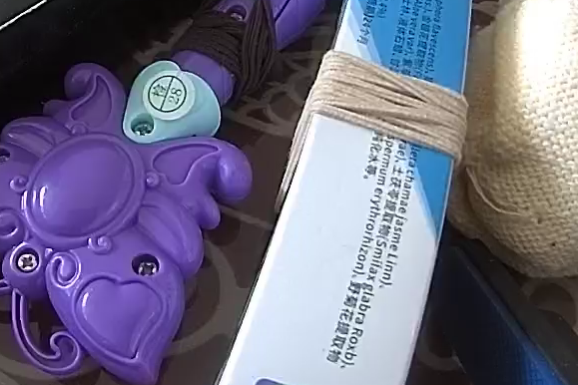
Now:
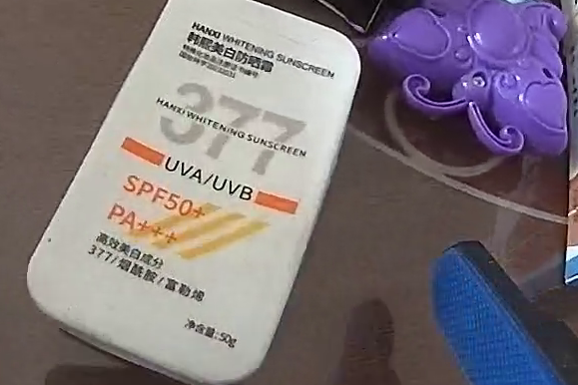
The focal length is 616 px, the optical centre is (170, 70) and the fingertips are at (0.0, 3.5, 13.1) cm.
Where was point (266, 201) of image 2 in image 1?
out of view
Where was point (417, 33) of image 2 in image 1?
out of view
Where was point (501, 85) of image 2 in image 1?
[54, 273]
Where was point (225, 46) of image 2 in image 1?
out of view
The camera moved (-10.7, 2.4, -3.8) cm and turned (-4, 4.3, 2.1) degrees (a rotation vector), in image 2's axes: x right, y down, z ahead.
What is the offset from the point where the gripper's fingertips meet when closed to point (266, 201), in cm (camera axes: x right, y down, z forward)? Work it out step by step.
In image 1: out of view, so can't triangulate
Estimated depth ≈ 12.0 cm
Right of the camera = (x − centre x) × depth ÷ focal length = (266 − 170) × 12.0 ÷ 616 = 1.9 cm
Down from the camera = (y − centre y) × depth ÷ focal length = (201 − 70) × 12.0 ÷ 616 = 2.6 cm
Offset = (right, down, depth) − fingertips = (1.9, 2.6, 12.0) − (0.0, 3.5, 13.1) = (1.9, -0.9, -1.1) cm
Between the fingers? maybe
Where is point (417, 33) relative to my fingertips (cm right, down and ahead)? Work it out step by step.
In image 1: out of view, so can't triangulate
Estimated depth ≈ 14.1 cm
Right of the camera ≈ 6.0 cm
Down from the camera ≈ -0.9 cm
Offset = (right, down, depth) − fingertips = (6.0, -0.9, 14.1) − (0.0, 3.5, 13.1) = (6.0, -4.4, 1.0) cm
Between the fingers? no
